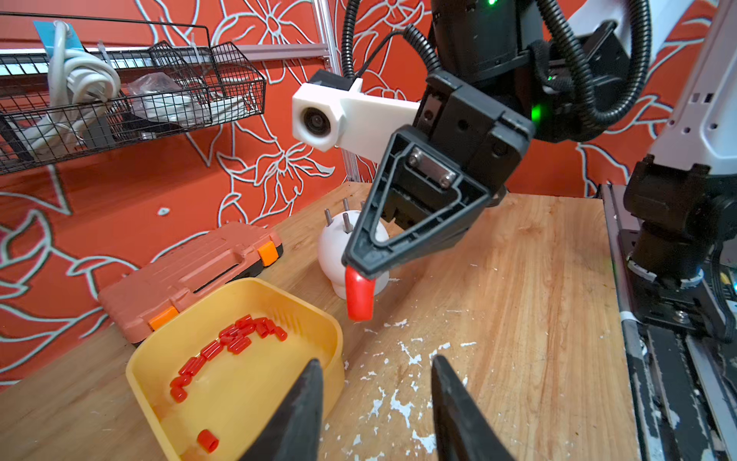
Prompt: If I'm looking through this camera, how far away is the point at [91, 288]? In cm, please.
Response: Approx. 47.2 cm.

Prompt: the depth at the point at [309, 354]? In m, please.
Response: Approx. 0.341 m.

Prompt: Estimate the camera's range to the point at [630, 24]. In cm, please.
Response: Approx. 17.2 cm.

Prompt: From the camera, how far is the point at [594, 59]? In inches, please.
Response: Approx. 6.8 in.

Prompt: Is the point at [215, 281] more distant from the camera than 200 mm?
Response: Yep.

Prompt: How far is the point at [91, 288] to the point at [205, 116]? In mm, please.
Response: Approx. 362 mm.

